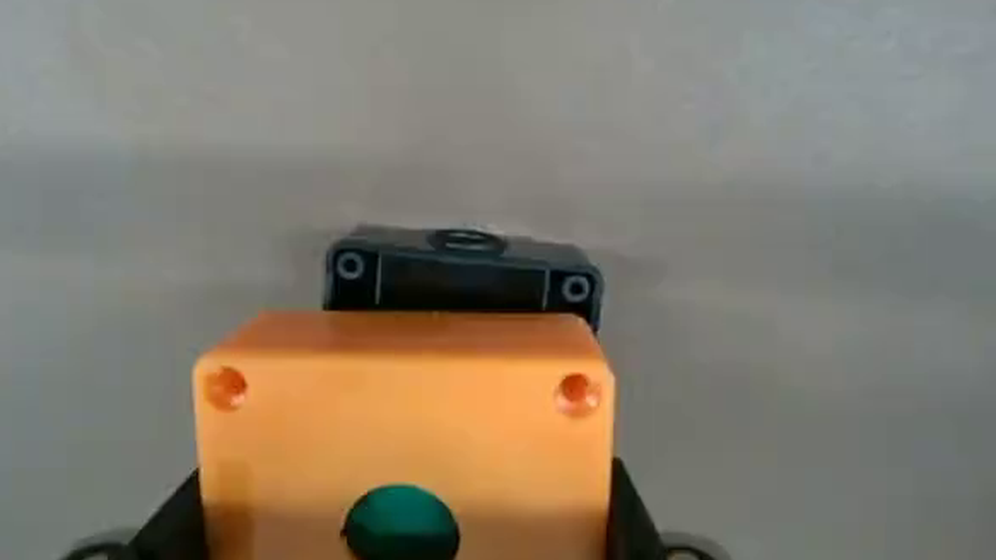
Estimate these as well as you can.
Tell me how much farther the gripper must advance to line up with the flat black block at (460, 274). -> Around 0.014 metres forward.
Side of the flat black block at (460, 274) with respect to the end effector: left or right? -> For the flat black block at (460, 274), it's right.
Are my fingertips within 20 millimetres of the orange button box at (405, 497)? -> no
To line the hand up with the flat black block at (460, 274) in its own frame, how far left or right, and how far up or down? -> It's 0.010 metres right and 0.045 metres up in the gripper's frame.
